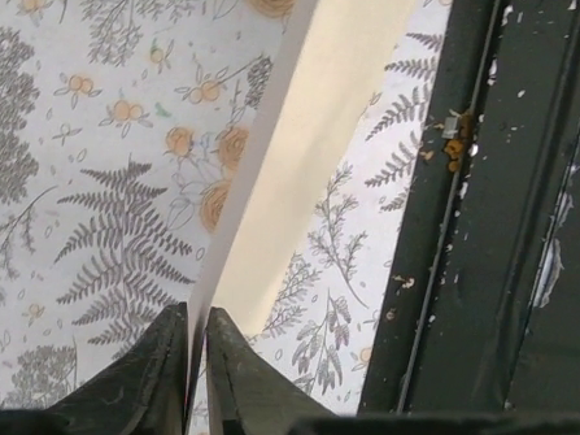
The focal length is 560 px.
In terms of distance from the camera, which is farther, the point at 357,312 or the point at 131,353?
the point at 357,312

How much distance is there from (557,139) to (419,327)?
0.483 feet

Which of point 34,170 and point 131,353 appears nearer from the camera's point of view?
point 131,353

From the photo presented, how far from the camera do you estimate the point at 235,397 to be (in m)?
0.08

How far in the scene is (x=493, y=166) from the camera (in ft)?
1.26

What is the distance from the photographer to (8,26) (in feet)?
1.17

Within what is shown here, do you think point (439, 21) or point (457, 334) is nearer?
point (439, 21)

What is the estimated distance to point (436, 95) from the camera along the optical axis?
39.0 centimetres

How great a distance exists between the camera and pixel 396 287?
0.40 meters

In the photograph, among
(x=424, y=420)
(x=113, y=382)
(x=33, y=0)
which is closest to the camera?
(x=424, y=420)

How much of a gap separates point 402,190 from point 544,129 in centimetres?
9.3

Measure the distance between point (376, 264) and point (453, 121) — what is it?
0.346ft

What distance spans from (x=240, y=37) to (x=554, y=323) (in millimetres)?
279

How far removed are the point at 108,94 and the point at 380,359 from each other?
10.29 inches

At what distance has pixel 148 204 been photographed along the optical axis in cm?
37.5

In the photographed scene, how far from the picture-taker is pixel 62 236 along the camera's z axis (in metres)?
0.38

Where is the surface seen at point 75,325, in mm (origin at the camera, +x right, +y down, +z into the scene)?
(-155, 78, 382)

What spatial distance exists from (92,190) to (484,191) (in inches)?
10.24

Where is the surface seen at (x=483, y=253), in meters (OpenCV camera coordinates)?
(0.124, 0.025, 0.389)

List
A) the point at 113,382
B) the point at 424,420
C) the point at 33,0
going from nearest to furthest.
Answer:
the point at 424,420, the point at 113,382, the point at 33,0

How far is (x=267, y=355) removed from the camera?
0.39 metres

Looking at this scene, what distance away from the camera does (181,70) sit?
14.44 inches

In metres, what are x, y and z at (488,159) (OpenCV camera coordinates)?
(0.124, -0.037, 0.383)
